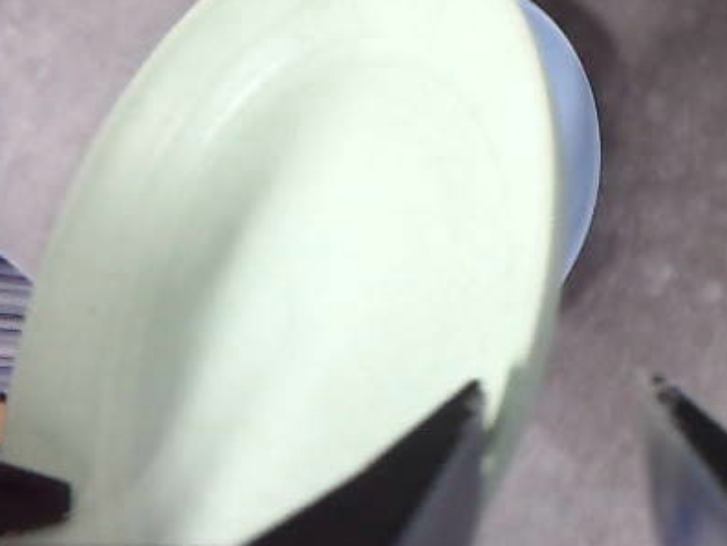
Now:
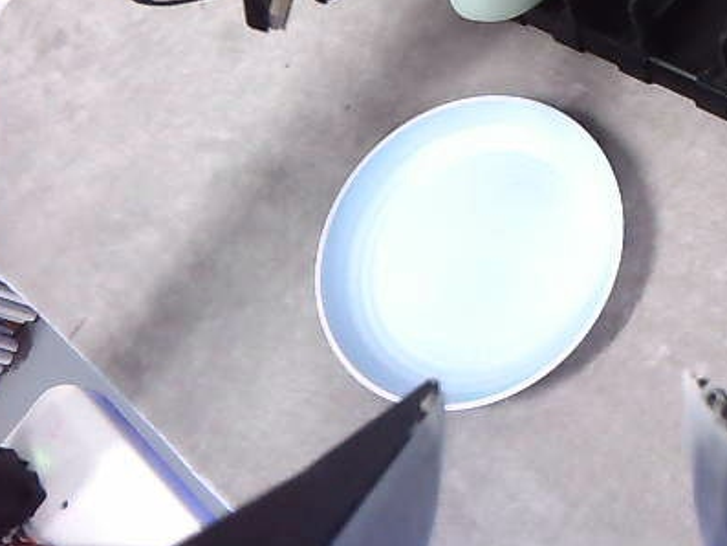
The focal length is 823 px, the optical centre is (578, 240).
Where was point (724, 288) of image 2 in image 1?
out of view
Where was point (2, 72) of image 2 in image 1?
out of view
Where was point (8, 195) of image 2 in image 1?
out of view
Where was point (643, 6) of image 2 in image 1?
out of view
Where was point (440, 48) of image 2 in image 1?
out of view
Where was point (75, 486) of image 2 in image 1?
hidden
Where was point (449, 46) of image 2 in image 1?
out of view
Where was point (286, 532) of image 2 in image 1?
on the gripper
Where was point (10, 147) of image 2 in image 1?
out of view
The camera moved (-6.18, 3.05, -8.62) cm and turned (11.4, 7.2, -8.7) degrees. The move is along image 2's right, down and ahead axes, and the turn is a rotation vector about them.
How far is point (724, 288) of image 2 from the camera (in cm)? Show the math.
In image 1: out of view, so can't triangulate
Depth by eye ≈ 46.0 cm
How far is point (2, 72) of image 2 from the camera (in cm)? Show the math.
In image 1: out of view, so can't triangulate
Depth by eye ≈ 73.0 cm
